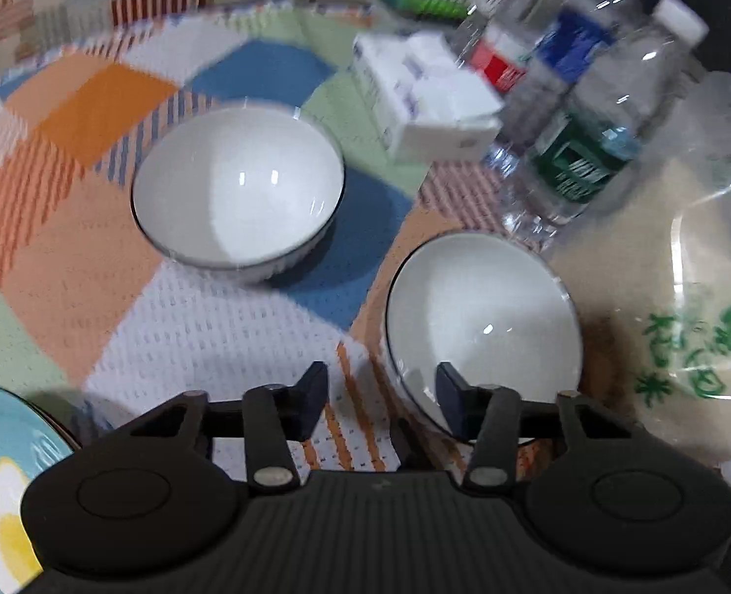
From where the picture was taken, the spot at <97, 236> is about 20 centimetres away.
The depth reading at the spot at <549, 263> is 25 centimetres.
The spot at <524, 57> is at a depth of 23 centimetres.
